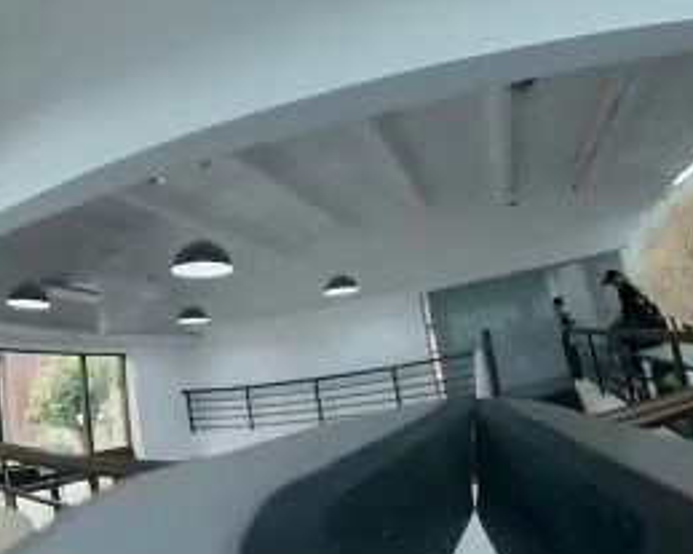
<question>the camera and the surface at x=367, y=290 more than 10 meters apart?</question>
<answer>no</answer>
<question>the surface at x=113, y=234 or the surface at x=137, y=416 nearer to camera</question>
<answer>the surface at x=113, y=234</answer>
<question>How much deeper does the surface at x=188, y=343 sit in the image than the surface at x=654, y=186 (meters)? No need to be exact.</question>
<answer>2.1 meters</answer>
